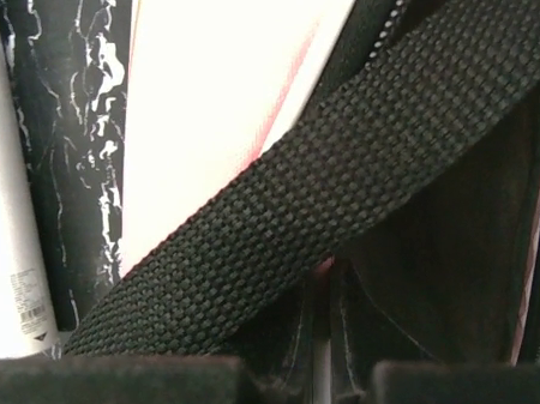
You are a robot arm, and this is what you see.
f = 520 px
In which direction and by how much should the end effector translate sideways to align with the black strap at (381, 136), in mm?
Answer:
right: 10
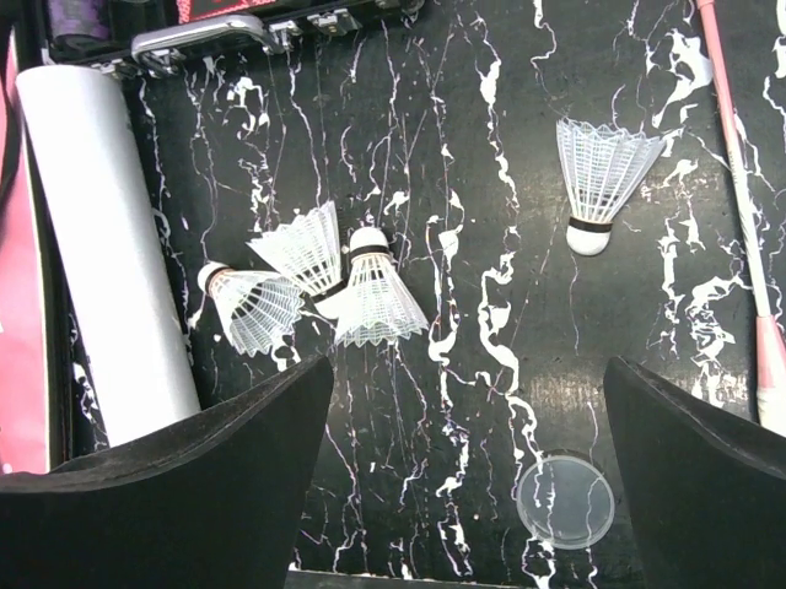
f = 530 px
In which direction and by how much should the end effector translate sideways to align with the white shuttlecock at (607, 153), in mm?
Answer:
right: 74
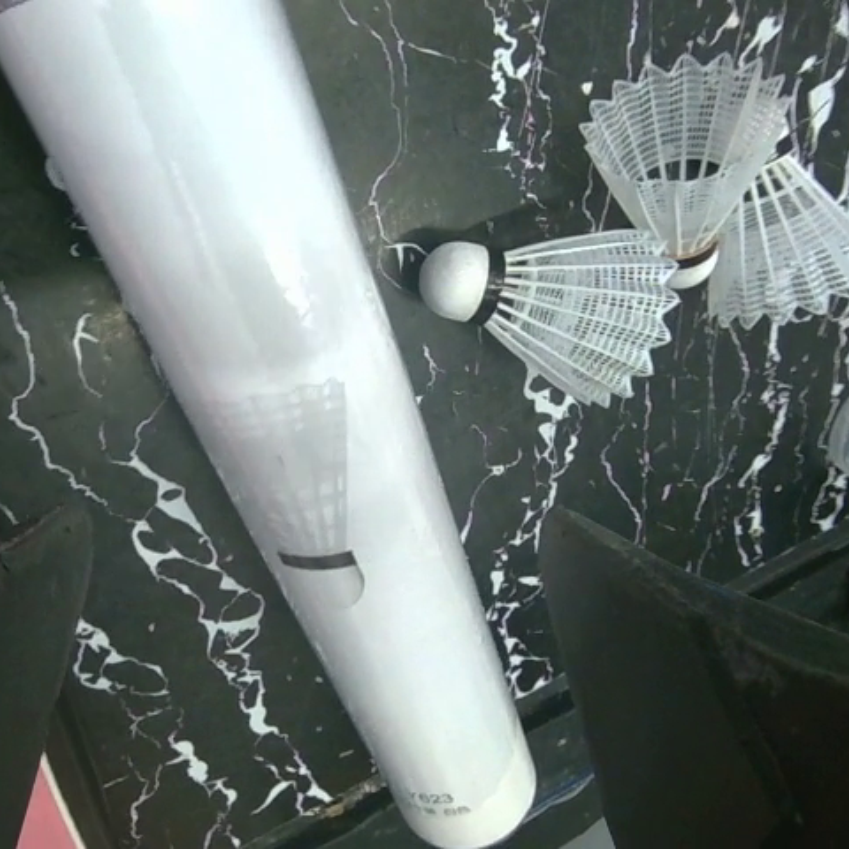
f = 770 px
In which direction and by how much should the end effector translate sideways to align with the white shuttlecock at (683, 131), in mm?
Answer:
right: 133
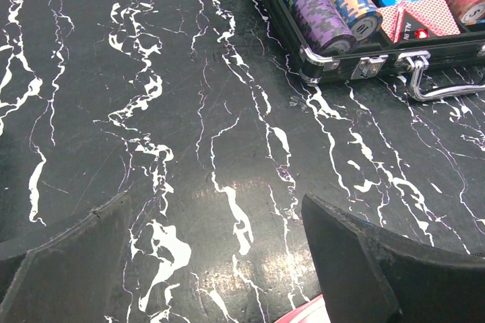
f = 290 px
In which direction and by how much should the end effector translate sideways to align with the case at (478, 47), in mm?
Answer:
right: 255
